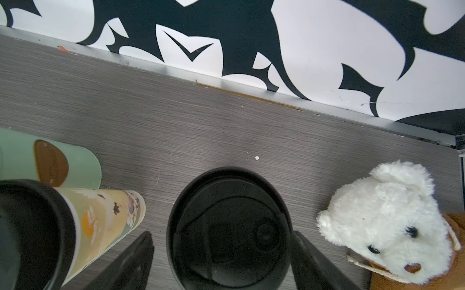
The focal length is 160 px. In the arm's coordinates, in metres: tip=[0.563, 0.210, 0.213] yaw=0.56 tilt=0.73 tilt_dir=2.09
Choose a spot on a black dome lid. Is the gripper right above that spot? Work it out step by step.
Black dome lid: pixel (228, 228)
Spot straight below the gripper: (224, 238)
Error right in the picture ≈ 0.002 m
Error up in the picture ≈ 0.005 m
Picture right, in the arm's axes = (cos(yaw), sin(yaw)) = (cos(0.56), sin(0.56)) = (0.847, 0.531)
Picture up, in the arm's axes = (-sin(yaw), cos(yaw)) = (-0.531, 0.847)
Move = error right · picture right + error up · picture up = 0.002 · (0.847, 0.531) + 0.005 · (-0.531, 0.847) = (-0.001, 0.005) m
Target = tip + move = (0.563, 0.210) + (-0.001, 0.005) = (0.562, 0.215) m
Distance to move = √((-0.001)² + 0.005²) = 0.005 m
Lined up (within 0.02 m)? 0.005 < 0.02, so yes
